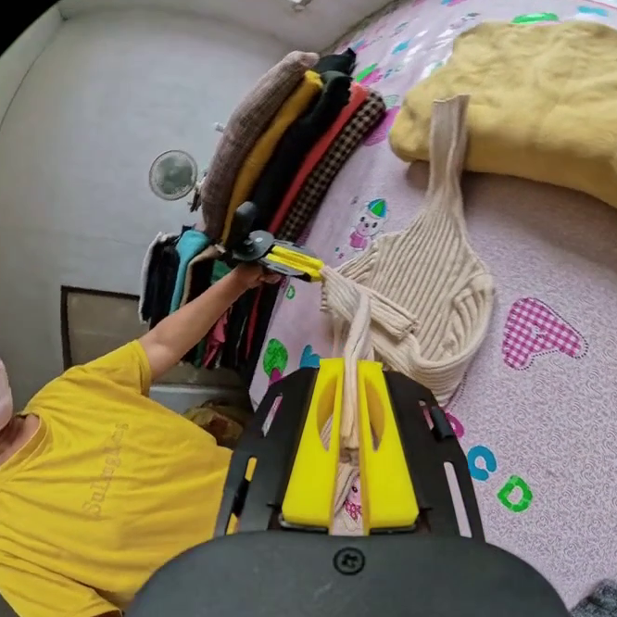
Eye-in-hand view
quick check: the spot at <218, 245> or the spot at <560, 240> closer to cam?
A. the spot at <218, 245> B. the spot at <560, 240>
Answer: B. the spot at <560, 240>
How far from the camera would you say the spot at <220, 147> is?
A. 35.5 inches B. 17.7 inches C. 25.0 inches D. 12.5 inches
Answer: C. 25.0 inches
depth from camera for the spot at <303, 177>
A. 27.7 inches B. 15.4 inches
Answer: A. 27.7 inches
